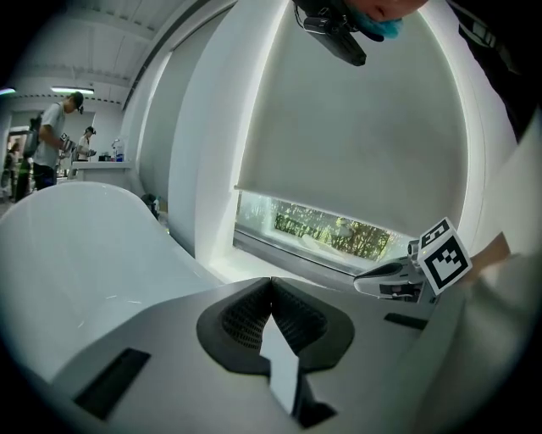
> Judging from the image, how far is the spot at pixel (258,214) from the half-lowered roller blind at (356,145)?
About 685 millimeters
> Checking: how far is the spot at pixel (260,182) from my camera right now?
About 442 millimeters
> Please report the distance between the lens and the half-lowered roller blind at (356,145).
About 301 millimeters
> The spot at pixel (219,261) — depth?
About 521 millimeters
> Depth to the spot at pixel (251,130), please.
About 426 millimeters
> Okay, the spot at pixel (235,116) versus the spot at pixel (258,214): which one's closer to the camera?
The spot at pixel (235,116)
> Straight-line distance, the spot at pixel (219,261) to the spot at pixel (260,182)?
About 377 millimeters
